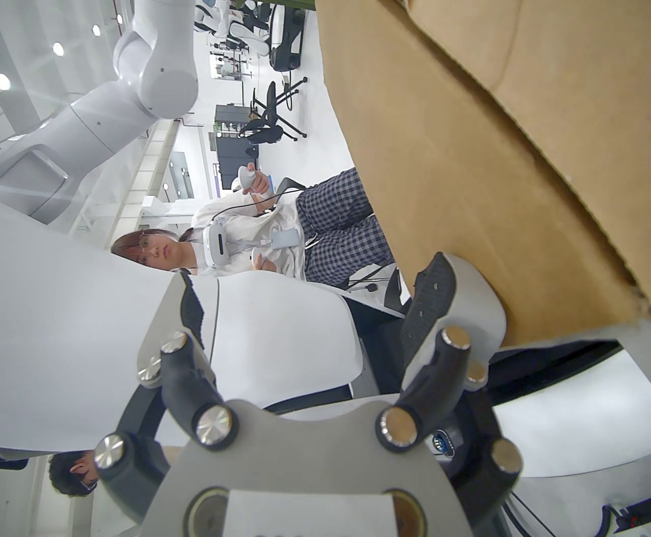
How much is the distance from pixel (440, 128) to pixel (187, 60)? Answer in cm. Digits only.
44.4
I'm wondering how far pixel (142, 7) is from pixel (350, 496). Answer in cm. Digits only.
50.8
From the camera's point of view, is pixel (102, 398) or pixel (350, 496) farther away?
pixel (102, 398)
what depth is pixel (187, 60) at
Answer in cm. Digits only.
35.6
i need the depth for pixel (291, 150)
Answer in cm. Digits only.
334.4
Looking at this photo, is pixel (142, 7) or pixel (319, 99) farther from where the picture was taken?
pixel (319, 99)
